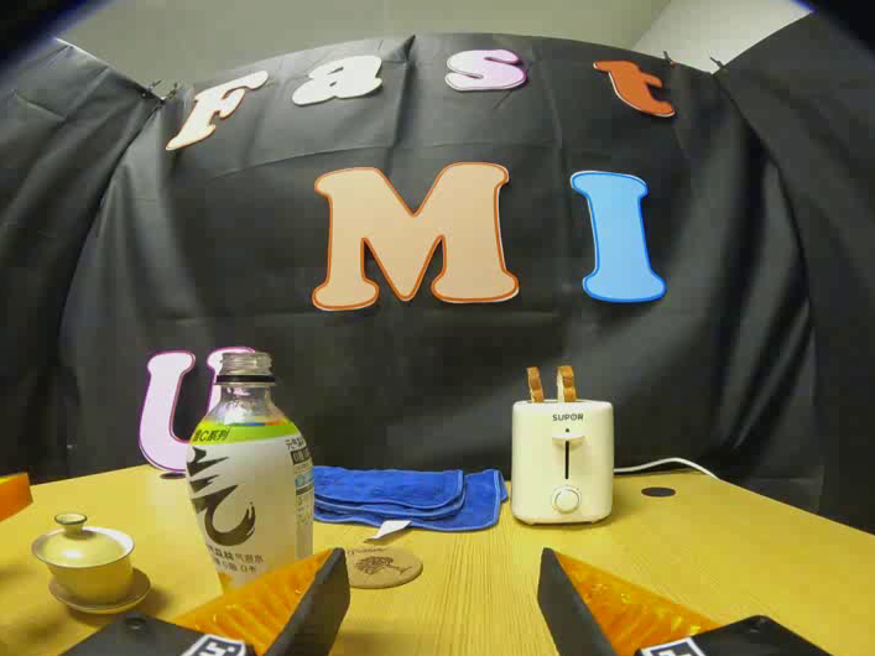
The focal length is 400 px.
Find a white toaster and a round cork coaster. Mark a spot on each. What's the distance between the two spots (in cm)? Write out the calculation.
White toaster: pixel (564, 458), depth ≈ 45.8 cm
Round cork coaster: pixel (383, 568), depth ≈ 36.1 cm
Gap in the image plane ≈ 23.4 cm
Depth gap = 45.8 - 36.1 = 9.7 cm
Total distance = sqrt(gap in the image plane^2 + depth gap^2) = sqrt(23.4^2 + 9.7^2) = 25.3 cm
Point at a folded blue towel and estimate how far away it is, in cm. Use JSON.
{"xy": [405, 494], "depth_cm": 57.3}
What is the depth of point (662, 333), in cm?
65.4
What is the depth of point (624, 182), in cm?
65.1
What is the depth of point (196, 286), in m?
0.660
